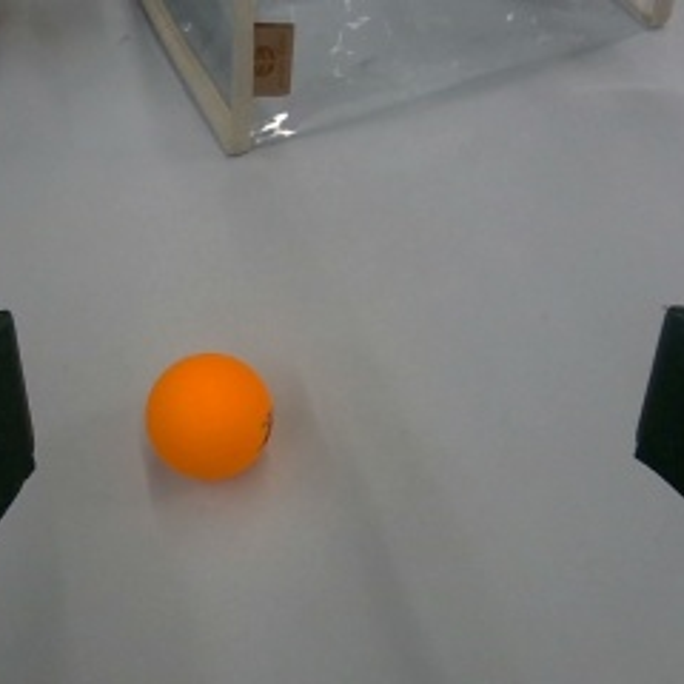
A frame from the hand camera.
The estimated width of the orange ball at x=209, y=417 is 39 mm.
